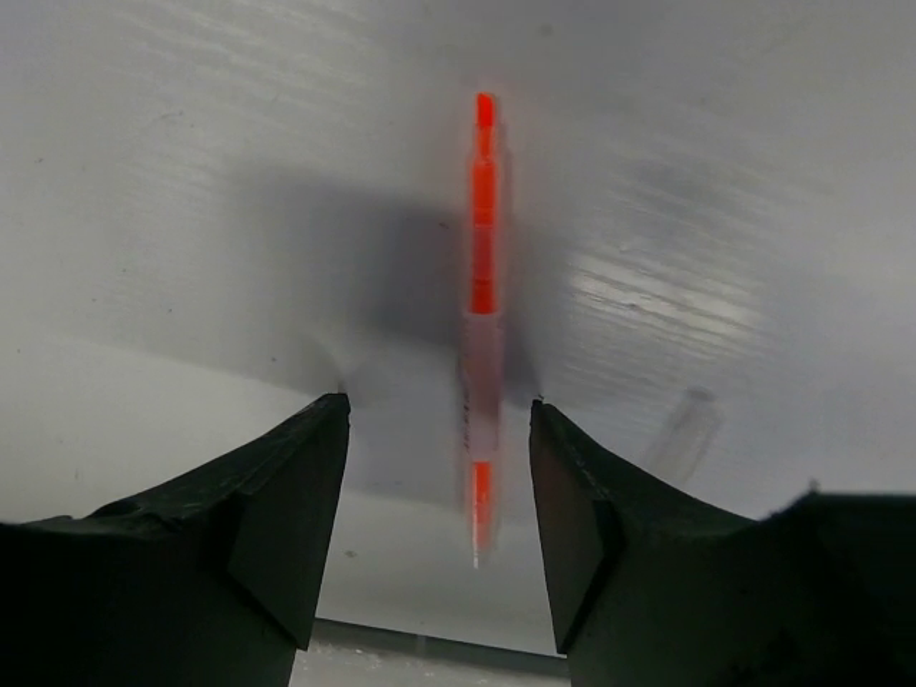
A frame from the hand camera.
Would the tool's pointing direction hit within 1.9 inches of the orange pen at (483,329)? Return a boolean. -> true
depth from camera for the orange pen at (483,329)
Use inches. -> 5.6 inches
